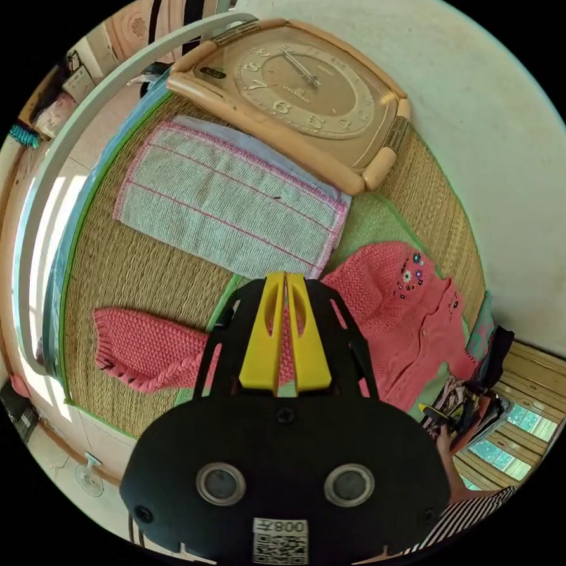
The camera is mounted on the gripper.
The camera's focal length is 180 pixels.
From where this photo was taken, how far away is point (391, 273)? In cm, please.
Estimated at 21.1cm.
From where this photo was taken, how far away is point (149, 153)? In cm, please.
Estimated at 11.8cm.
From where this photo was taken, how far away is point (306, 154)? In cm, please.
Estimated at 13.6cm.
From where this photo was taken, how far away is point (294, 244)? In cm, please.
Estimated at 18.0cm.
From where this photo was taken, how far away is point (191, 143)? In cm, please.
Estimated at 13.1cm.
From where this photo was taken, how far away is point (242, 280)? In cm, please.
Estimated at 18.5cm.
